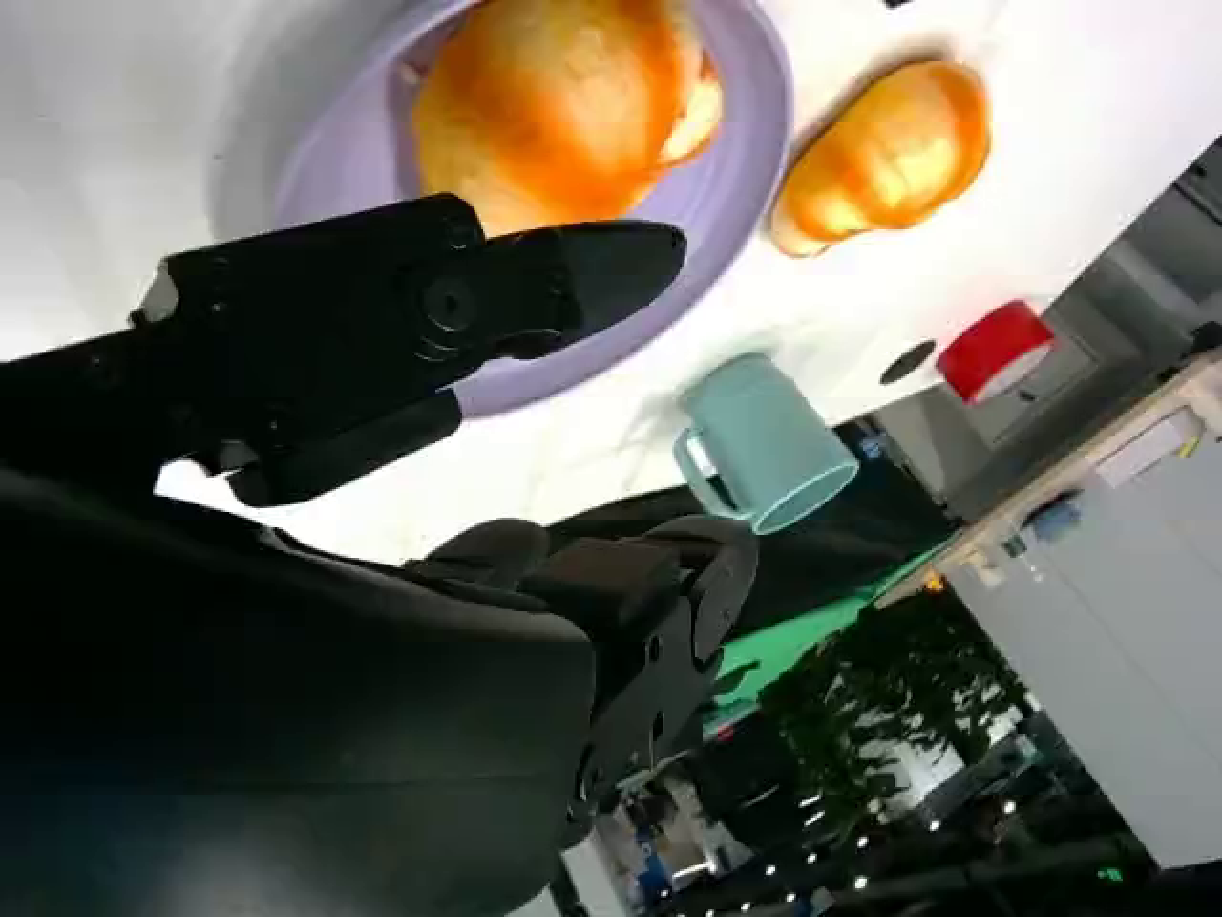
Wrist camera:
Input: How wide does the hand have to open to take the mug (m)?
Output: 0.089 m
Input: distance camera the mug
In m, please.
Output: 0.443 m
